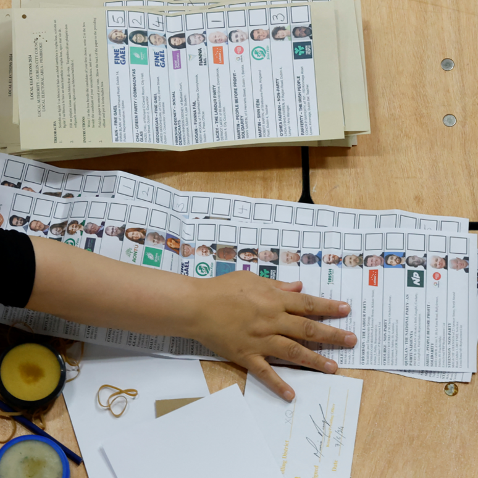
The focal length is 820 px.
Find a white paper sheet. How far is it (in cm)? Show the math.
Location: (138, 407)
Endpoints: (73, 426), (196, 360)
Apparent size = sqrt((196 - 73)^2 + (426 - 360)^2) = 140 px
Real size: about 13.9 cm
Depth = focal length * real size / apparent size = 820 * 13.9 / 140 = 81.4 cm
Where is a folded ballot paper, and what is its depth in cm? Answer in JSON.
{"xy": [257, 238], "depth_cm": 87.4}
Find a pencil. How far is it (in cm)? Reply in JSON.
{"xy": [20, 417], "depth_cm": 79.1}
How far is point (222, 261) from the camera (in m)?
0.867
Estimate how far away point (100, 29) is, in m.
0.898
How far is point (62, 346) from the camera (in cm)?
83.0
